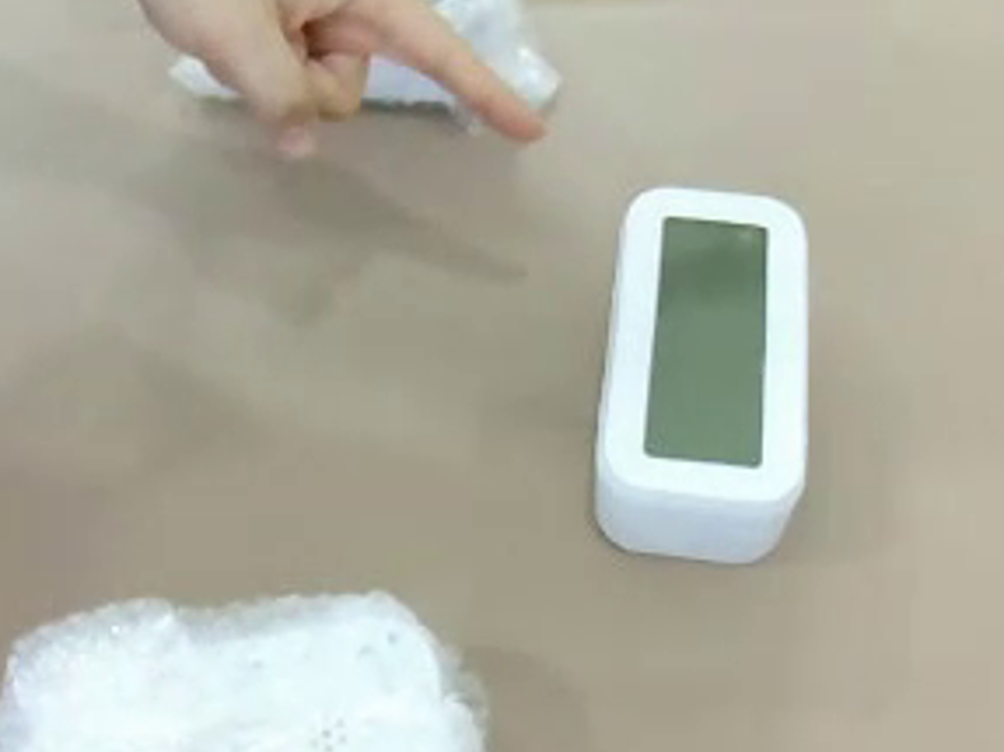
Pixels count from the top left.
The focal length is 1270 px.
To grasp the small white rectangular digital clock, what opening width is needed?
2.8 inches

